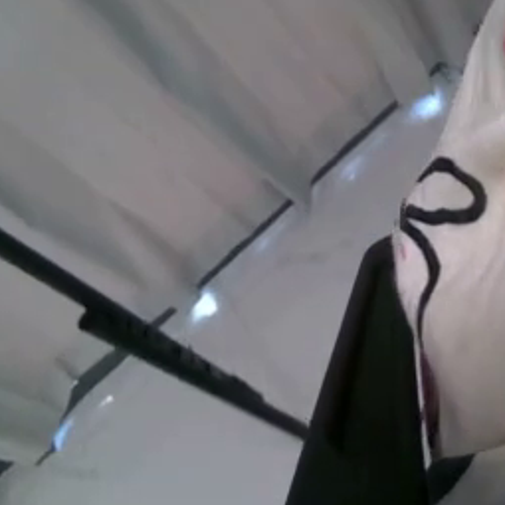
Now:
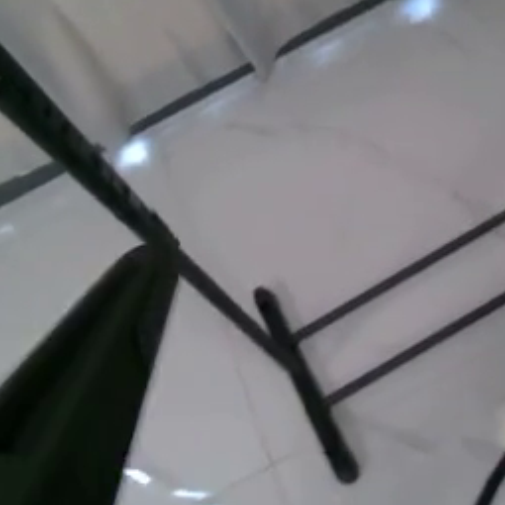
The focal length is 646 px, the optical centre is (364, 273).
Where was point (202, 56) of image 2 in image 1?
[246, 207]
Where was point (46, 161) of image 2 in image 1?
hidden
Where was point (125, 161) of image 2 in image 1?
[197, 315]
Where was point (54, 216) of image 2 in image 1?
[146, 380]
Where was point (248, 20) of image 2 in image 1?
[280, 166]
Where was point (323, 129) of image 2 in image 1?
[368, 242]
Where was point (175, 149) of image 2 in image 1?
[238, 293]
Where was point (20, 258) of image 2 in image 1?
[126, 427]
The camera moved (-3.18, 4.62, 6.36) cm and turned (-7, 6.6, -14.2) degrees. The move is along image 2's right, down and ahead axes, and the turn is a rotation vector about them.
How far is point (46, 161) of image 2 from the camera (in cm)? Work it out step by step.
In image 1: hidden, so can't triangulate
Depth: about 150.7 cm
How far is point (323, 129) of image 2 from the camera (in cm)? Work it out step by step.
In image 1: (368, 242)
Lens distortion: small
Corrected for the turn = (368, 242) rotated by (7, -6.6, 14.2) degrees = (311, 155)
Disparity in y = 155 - 129 = 26 px
Pixels from centre = 155 - 273 = -118 px
Depth = (focal length * move down - pixels from centre * move ahead) / disparity = (646 * 4.62 - (-118) * 6.36) / 26 = (2984.52 - (-750.48)) / 26 = 3735 / 26 = 143.7 cm
